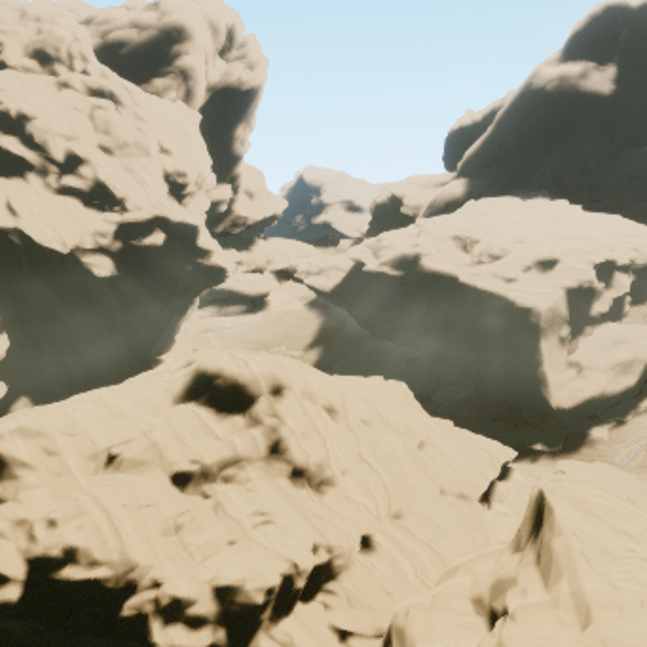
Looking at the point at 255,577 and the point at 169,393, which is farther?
the point at 169,393

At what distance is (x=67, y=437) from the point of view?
21696 millimetres

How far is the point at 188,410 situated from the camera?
23795 millimetres

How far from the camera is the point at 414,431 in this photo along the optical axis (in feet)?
102

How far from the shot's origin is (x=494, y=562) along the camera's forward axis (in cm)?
1406

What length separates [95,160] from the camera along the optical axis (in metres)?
59.7

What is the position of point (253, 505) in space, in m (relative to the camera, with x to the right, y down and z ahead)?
(-2.10, 5.93, 22.03)

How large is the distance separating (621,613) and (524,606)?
71.1 inches

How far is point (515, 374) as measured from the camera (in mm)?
45774

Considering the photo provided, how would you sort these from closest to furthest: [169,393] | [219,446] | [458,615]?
[458,615], [219,446], [169,393]

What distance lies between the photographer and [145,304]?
58.4 meters

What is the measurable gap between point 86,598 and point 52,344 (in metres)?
37.1

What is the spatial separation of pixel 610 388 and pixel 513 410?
767 centimetres

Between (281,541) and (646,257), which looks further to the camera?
(646,257)

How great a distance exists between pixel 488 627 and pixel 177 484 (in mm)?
12300

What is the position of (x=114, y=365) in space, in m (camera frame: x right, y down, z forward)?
(-17.44, 3.12, 57.41)

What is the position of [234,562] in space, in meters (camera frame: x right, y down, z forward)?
(-2.45, 7.06, 20.21)

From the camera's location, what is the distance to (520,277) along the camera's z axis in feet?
164

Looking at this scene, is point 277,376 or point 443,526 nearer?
point 277,376

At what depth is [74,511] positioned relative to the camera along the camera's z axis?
65.6 feet

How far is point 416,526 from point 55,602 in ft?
43.8

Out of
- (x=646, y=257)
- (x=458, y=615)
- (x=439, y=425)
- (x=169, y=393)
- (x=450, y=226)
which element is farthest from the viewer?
(x=450, y=226)

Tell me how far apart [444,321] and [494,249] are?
26.8ft
